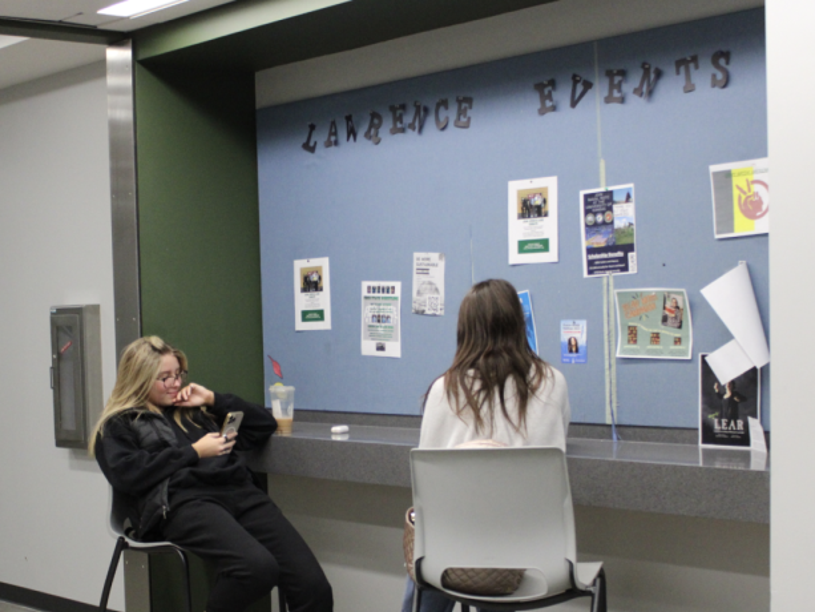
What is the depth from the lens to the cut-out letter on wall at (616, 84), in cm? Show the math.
Edges: (616, 68), (614, 103)
Real size parallel to the image plane ≈ 10.1 cm
Apparent size = √((616 - 614)² + (103 - 68)²) = 35 px
Focal length ≈ 1100 px
Depth = focal length × real size / apparent size = 1100 × 10.1 / 35 = 317.4 cm
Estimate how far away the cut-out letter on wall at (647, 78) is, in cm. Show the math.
Edges: (652, 64), (641, 97)
Real size parallel to the image plane ≈ 9.8 cm
Apparent size = √((652 - 641)² + (97 - 64)²) = 35 px
Depth = focal length × real size / apparent size = 1100 × 9.8 / 35 = 308.0 cm
